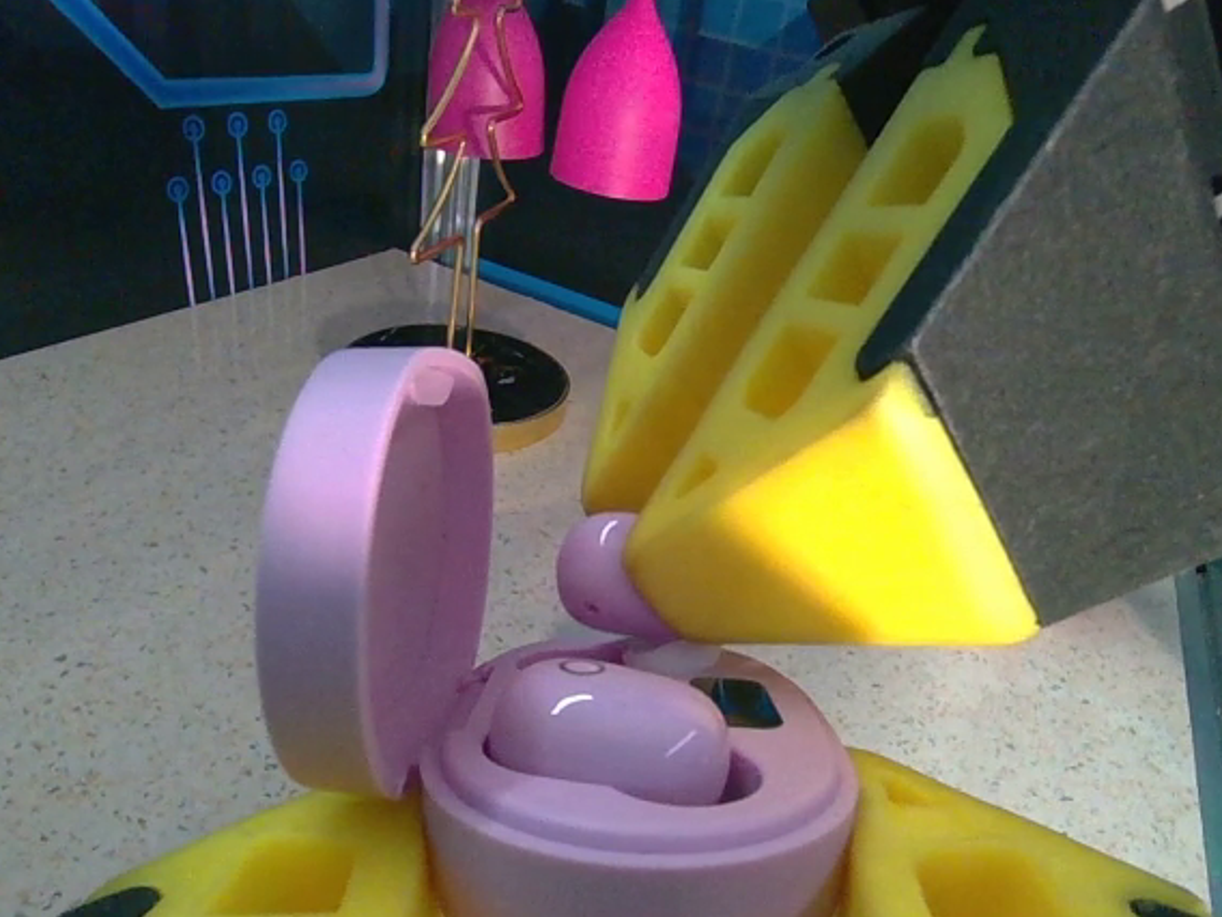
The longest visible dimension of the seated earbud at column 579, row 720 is 0.020 metres.
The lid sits 0.056 metres from the camera.
